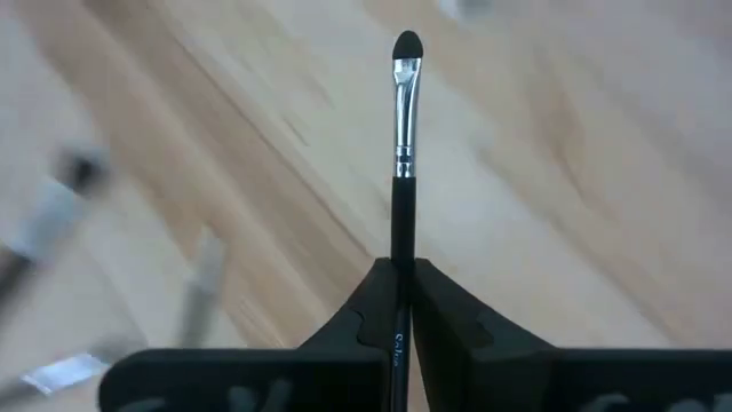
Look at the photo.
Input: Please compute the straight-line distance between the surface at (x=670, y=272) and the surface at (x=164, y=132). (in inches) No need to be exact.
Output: 11 in.
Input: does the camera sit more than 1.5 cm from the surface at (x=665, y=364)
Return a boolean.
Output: True
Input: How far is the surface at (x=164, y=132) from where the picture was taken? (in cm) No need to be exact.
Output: 23 cm.
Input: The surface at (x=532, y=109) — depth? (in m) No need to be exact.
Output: 0.20 m.
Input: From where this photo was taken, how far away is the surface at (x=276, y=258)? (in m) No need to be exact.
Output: 0.20 m.
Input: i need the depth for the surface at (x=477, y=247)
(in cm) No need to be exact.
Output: 19 cm.
